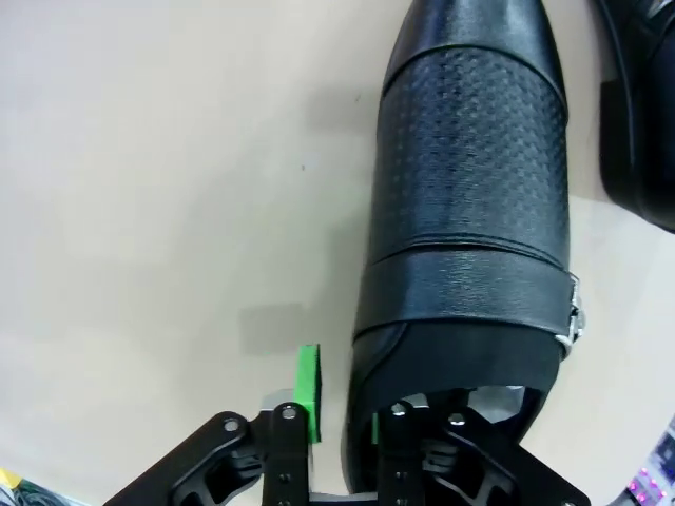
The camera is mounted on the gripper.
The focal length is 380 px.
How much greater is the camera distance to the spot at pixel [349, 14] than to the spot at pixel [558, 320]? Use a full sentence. The spot at pixel [349, 14] is more remote from the camera than the spot at pixel [558, 320] by 45 mm.
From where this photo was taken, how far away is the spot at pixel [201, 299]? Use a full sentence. The camera's distance to the spot at pixel [201, 299] comes out to 187 mm.
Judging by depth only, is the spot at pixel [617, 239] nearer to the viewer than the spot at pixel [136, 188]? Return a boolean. False
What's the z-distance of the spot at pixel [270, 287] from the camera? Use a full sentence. The spot at pixel [270, 287] is at a depth of 188 mm.
